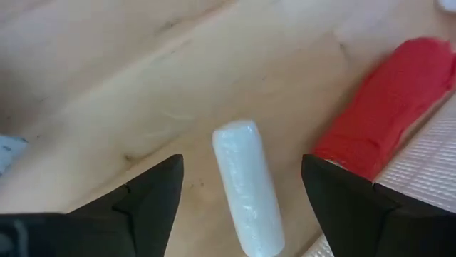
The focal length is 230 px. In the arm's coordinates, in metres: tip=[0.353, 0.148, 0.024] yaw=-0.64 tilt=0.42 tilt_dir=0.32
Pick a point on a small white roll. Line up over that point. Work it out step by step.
Small white roll: at (248, 187)
Spot straight below the gripper: (241, 163)
Error right in the picture ≈ 0.004 m
Error up in the picture ≈ -0.013 m
Picture right, in the arm's axes = (cos(yaw), sin(yaw)) = (cos(-0.64), sin(-0.64)) = (0.802, -0.597)
Picture up, in the arm's axes = (-sin(yaw), cos(yaw)) = (0.597, 0.802)
Move = error right · picture right + error up · picture up = 0.004 · (0.802, -0.597) + (-0.013) · (0.597, 0.802) = (-0.005, -0.013) m
New position = tip + move = (0.353, 0.148) + (-0.005, -0.013) = (0.348, 0.135) m
Distance to move = √((-0.005)² + (-0.013)²) = 0.014 m
Lined up before moving (within 0.02 m)? 0.014 < 0.02, so yes
